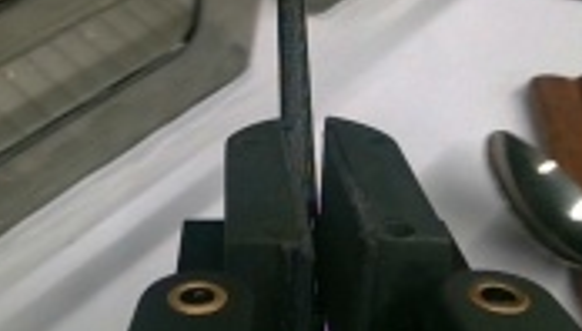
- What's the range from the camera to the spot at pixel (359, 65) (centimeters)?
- 26.1 cm.
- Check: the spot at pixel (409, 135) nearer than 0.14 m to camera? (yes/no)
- No.
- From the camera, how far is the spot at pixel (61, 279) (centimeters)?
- 19.4 cm.
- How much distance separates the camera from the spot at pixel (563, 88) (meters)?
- 0.252 m.
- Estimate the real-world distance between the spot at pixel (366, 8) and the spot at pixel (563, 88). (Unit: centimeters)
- 7.7 cm.
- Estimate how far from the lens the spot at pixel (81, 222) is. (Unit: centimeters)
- 20.5 cm.
